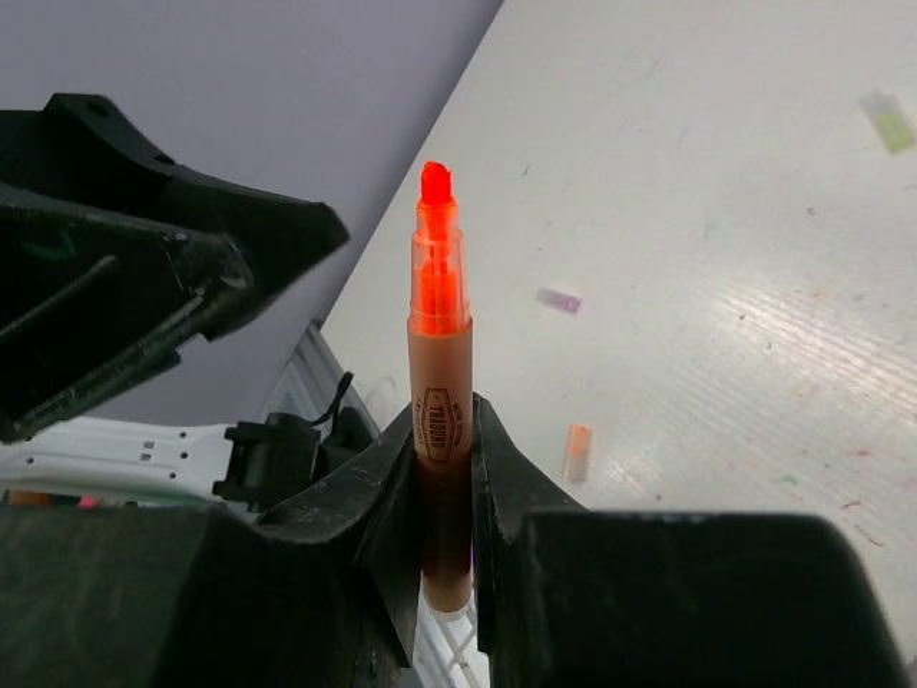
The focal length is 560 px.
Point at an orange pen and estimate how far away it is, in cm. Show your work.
Pixel: (440, 314)
Endpoints: (412, 388), (472, 387)
Size in pixels = sqrt((472 - 412)^2 + (388 - 387)^2) = 60 px
Actual size: about 1.0 cm
Distance from the camera = focal length * actual size / size in pixels = 560 * 1.0 / 60 = 9.3 cm
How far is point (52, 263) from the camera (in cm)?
14.5
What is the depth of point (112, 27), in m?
0.55
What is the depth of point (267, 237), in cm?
18.0
